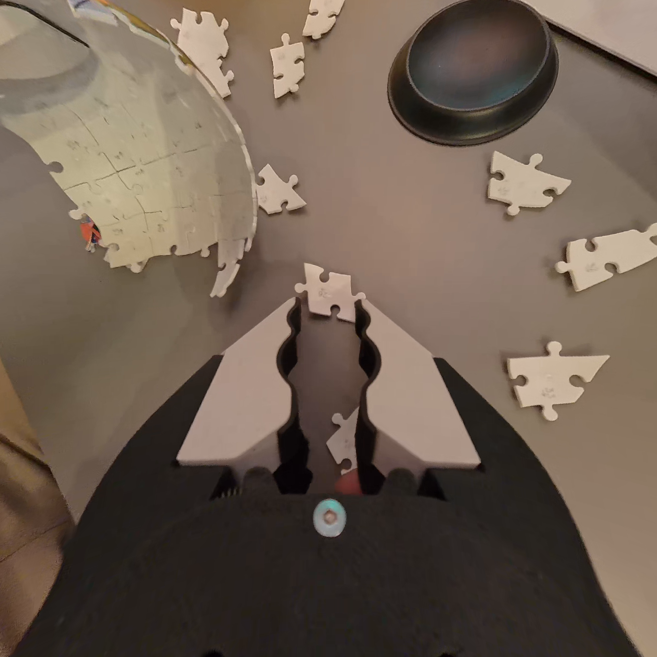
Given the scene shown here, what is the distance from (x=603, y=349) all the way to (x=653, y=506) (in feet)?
0.222

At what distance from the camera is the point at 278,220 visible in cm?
17.4

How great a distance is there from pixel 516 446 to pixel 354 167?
16.6cm

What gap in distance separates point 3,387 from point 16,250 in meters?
0.129

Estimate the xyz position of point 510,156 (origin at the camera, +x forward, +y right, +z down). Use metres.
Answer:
(0.151, 0.100, -0.094)

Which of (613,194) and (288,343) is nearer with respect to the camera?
(288,343)

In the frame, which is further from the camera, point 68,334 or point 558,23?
point 68,334

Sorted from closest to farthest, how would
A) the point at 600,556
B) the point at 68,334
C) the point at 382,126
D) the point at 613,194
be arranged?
the point at 600,556 → the point at 613,194 → the point at 382,126 → the point at 68,334

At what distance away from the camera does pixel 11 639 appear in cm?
17.8

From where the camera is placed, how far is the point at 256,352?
0.311 feet

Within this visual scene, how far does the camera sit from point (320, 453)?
14.8cm

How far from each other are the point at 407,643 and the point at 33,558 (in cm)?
31.5

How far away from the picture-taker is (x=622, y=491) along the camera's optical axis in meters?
0.120

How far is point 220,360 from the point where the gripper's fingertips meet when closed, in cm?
7.6

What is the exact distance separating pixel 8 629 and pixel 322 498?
29.3 centimetres

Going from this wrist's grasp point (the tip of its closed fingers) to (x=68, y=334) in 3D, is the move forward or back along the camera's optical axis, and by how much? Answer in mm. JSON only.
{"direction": "forward", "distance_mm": 38}

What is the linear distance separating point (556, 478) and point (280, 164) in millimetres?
228

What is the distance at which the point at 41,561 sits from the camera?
20.7 centimetres

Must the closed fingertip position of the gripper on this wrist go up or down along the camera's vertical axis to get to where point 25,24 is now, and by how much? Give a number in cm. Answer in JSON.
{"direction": "up", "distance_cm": 9.1}

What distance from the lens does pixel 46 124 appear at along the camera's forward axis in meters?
0.138

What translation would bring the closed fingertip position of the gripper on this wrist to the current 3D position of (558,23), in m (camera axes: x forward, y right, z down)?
(0.000, 0.127, -0.154)

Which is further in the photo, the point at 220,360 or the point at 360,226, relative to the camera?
the point at 360,226

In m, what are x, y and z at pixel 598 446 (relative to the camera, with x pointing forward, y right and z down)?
(0.124, 0.122, 0.053)

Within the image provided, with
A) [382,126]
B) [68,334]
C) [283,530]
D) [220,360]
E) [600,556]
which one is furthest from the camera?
[68,334]

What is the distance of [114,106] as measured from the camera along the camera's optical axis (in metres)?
0.140

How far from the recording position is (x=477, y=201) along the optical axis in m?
0.152

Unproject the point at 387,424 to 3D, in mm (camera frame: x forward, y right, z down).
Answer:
(71, 15, 25)
